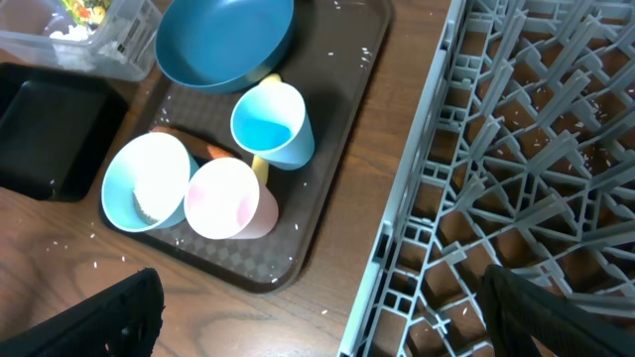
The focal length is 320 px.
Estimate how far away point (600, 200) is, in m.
0.287
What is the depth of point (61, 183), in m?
0.420
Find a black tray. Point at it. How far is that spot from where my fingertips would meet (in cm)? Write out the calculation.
Where the fingertips would meet: at (313, 295), depth: about 9.5 cm
Black tray: at (63, 108), depth: about 51.5 cm
Forward = object depth - fingertip depth = 51.5 - 9.5 = 42.0 cm
Right of the fingertips: about -40.6 cm
Down from the fingertips: about -14.5 cm
Straight-line distance = sqrt(forward^2 + right^2 + down^2) = sqrt(42.0^2 + (-40.6)^2 + (-14.5)^2) = 60.2 cm
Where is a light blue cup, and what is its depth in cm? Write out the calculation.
Pixel: (153, 162)
Edges: (135, 232), (162, 133)
Apparent size = sqrt((162 - 135)^2 + (232 - 133)^2) = 103 px
Real size: about 12.0 cm
Depth = focal length * real size / apparent size = 320 * 12.0 / 103 = 37.3 cm
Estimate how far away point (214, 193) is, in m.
0.334
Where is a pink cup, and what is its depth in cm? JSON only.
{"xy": [230, 201], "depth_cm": 36.0}
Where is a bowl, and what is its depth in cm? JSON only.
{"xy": [223, 38], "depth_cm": 47.1}
